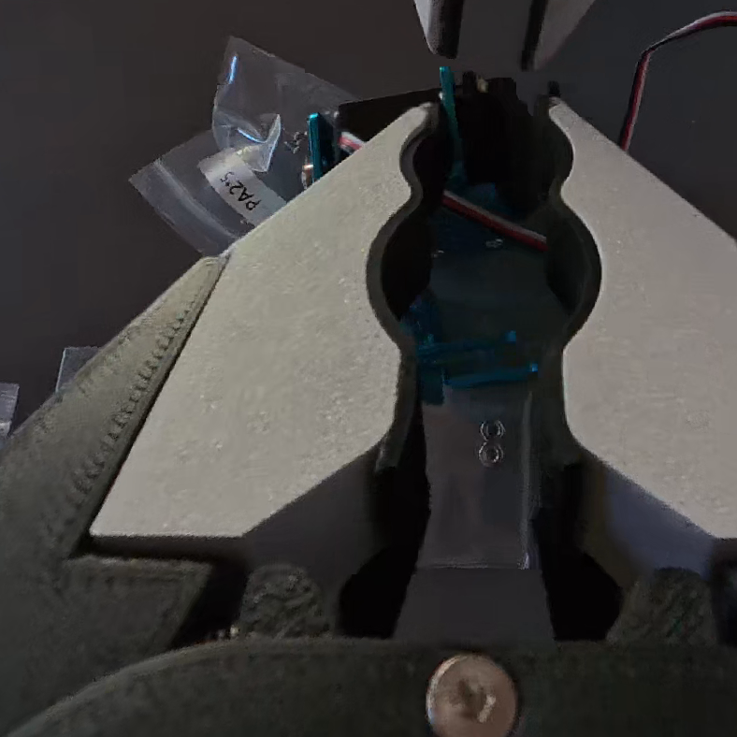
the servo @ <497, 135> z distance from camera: 140 millimetres
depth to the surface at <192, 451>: 79 millimetres
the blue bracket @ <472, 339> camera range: 184 millimetres
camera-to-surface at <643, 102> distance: 186 millimetres
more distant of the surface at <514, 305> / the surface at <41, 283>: the surface at <41, 283>
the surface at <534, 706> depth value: 56 millimetres
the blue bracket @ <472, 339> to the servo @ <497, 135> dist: 58 millimetres
